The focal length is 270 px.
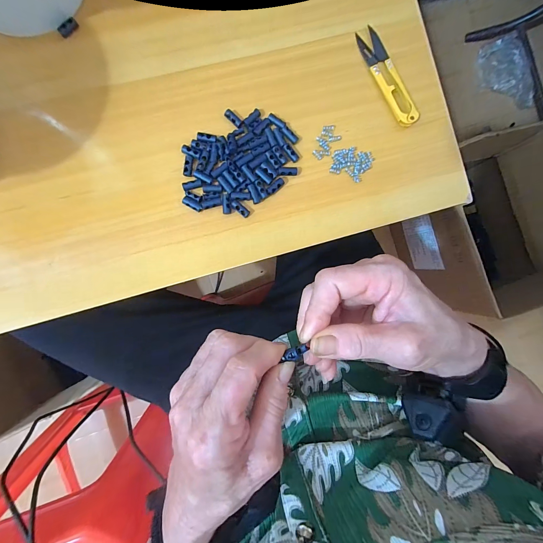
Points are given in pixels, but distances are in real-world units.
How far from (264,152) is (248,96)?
5.9 centimetres

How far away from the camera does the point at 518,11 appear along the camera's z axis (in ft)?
2.809

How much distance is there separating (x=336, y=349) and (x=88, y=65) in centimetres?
33.7

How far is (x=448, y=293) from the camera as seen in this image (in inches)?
25.41

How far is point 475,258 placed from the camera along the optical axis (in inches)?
21.45

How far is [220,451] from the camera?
139mm

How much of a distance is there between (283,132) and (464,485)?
308 millimetres

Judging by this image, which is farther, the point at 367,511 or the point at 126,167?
the point at 126,167

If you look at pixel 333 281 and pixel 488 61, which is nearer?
pixel 333 281

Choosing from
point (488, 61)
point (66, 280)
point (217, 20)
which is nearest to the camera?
point (66, 280)

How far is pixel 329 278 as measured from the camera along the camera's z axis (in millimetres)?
173

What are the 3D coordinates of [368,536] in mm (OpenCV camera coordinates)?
(62, 170, 175)

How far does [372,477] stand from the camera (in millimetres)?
207

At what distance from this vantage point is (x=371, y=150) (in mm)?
276

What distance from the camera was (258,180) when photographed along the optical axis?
0.858ft

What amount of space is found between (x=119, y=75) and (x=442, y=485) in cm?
42.4

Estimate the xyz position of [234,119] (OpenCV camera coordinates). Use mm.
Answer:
(-36, -146, 261)

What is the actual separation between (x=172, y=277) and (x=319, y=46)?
277 millimetres

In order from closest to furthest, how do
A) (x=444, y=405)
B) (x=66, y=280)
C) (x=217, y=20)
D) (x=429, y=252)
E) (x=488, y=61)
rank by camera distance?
(x=444, y=405) < (x=66, y=280) < (x=217, y=20) < (x=429, y=252) < (x=488, y=61)

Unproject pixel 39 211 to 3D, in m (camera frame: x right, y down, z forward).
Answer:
(-0.215, -0.056, 0.252)

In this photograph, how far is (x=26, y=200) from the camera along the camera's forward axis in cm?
25.4

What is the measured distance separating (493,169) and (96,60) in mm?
886

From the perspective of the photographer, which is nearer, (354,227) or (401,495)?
(401,495)
